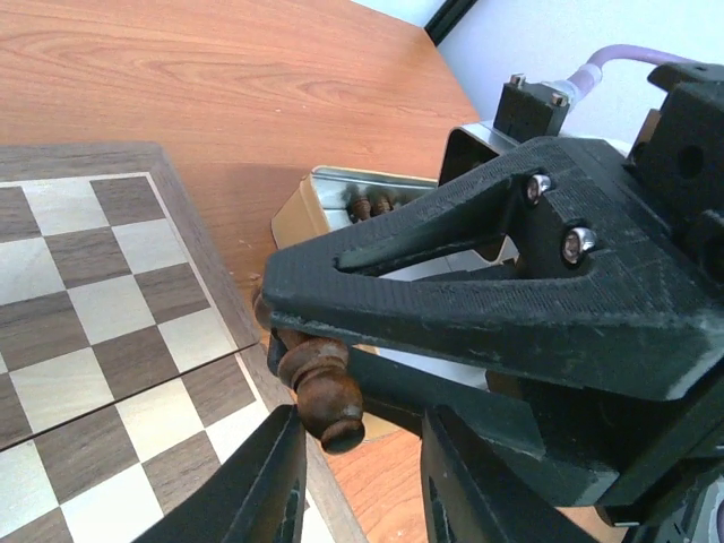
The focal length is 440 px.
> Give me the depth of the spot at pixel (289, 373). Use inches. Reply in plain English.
Close to 3.5 inches.
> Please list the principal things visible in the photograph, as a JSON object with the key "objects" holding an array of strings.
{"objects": ["wood-grain table", "chequered board", "dark brown turned piece", "open container with dark pieces inside", "black robotic gripper", "purple cable", "pale wall or panel"]}
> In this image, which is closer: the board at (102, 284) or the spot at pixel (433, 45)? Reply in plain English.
Should be the board at (102, 284).
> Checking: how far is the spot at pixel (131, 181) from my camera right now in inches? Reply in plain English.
Approximately 9.9 inches.
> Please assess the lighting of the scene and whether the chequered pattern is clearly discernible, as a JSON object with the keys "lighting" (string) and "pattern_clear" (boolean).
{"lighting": "bright", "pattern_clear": true}
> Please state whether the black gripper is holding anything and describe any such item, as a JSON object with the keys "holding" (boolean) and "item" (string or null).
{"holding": true, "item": "a dark brown, turned piece resembling a chess piece"}
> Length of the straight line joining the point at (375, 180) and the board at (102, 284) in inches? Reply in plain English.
Estimated: 8.4 inches.
